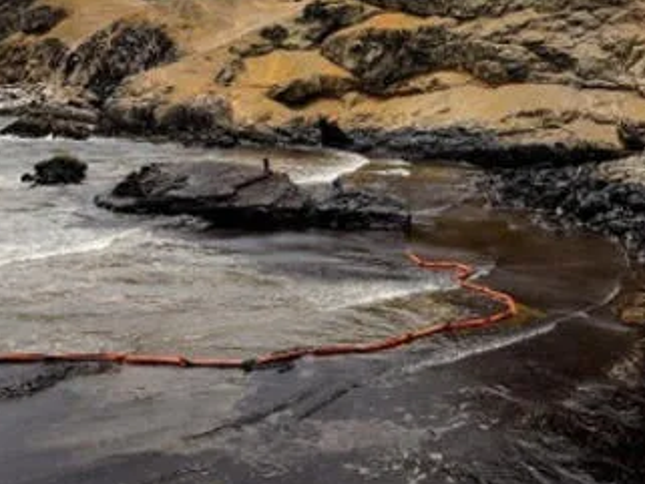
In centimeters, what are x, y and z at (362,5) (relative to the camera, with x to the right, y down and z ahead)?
(236, -1405, 5544)

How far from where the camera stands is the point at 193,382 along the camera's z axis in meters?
11.6

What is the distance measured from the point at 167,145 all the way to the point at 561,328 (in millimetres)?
37876

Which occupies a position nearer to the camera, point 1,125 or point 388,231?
point 388,231

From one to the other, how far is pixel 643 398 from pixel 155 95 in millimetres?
49139

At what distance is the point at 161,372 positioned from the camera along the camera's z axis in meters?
11.9

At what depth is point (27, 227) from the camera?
908 inches

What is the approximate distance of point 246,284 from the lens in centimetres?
1721

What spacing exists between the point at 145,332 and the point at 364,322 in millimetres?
3153

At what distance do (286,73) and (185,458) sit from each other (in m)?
45.6

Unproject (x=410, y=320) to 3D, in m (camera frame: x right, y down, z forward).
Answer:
(1.36, 1.20, 14.50)

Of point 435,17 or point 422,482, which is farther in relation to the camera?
point 435,17

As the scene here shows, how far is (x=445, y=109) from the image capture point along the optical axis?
144 ft

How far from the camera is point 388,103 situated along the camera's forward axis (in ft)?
159

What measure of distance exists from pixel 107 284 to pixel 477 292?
642cm

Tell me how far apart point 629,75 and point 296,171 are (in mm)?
15468

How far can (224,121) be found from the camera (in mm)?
51481

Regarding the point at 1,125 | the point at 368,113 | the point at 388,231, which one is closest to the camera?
the point at 388,231

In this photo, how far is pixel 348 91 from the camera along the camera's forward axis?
1997 inches

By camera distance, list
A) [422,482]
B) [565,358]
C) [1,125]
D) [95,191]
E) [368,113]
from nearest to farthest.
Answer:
[422,482]
[565,358]
[95,191]
[368,113]
[1,125]

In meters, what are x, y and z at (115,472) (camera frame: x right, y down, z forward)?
(-1.85, 2.09, 9.00)

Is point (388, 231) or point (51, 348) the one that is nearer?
point (51, 348)

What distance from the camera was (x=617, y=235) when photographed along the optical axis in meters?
21.8
